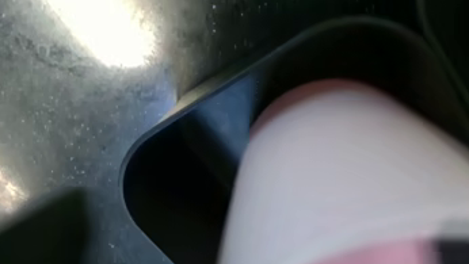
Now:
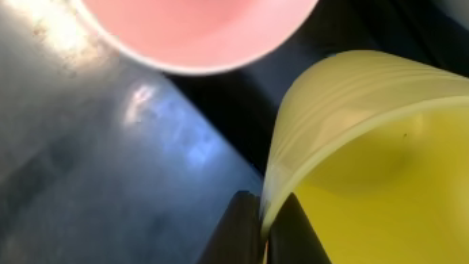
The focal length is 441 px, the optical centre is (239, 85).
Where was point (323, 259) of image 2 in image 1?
on the gripper
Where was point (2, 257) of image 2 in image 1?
out of view
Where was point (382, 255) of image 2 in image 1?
out of view
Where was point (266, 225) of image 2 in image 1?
on the gripper
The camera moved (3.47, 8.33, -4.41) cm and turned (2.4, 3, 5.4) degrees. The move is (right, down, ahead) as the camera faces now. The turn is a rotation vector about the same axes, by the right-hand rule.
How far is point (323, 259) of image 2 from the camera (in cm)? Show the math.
Match in image 1: it moves with the camera, so can't triangulate
Estimated depth ≈ 7.3 cm
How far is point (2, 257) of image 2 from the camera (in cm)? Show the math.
Match in image 1: out of view, so can't triangulate
Estimated depth ≈ 23.7 cm
